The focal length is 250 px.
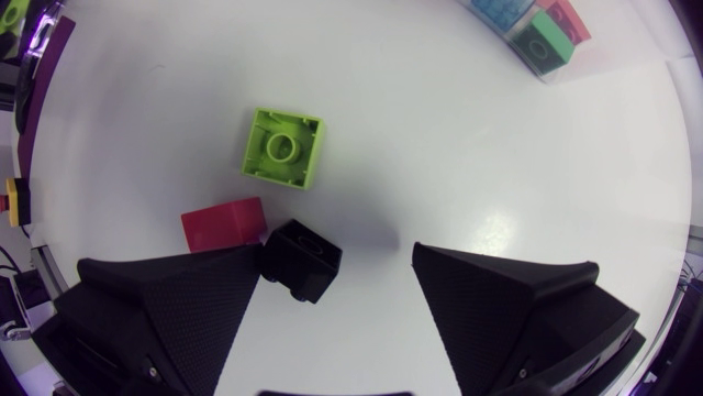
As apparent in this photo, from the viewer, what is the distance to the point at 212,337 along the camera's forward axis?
5.9 centimetres

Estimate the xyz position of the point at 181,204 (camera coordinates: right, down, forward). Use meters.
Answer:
(-0.099, 0.012, 0.133)

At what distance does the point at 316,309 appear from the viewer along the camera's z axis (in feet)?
0.423

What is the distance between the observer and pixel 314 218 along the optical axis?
0.127m

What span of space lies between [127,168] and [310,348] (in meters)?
0.180

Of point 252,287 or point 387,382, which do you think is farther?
point 387,382

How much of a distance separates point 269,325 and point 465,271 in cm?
12.0

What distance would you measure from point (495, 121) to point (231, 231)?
0.148 m

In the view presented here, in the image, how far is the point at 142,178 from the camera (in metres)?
0.135

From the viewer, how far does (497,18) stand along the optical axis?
10.4cm

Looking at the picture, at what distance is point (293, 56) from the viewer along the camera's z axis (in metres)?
0.126

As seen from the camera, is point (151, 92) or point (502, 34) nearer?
point (502, 34)

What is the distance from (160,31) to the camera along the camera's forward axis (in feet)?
0.434

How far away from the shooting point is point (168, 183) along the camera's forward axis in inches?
5.24

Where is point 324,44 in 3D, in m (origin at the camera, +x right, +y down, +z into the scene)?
(-0.010, -0.079, 0.125)

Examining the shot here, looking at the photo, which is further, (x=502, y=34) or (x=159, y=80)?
(x=159, y=80)

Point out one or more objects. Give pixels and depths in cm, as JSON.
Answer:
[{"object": "red brick", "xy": [223, 226], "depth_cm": 9.9}]
